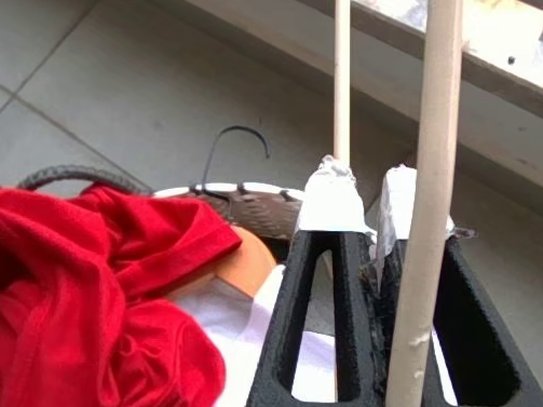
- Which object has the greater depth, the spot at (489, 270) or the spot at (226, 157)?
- Probably the spot at (226, 157).
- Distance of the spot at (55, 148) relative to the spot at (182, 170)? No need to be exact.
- Looks like 223 mm.
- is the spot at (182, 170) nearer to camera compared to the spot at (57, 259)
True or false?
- false
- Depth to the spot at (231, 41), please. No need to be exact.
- That's 1065 mm.
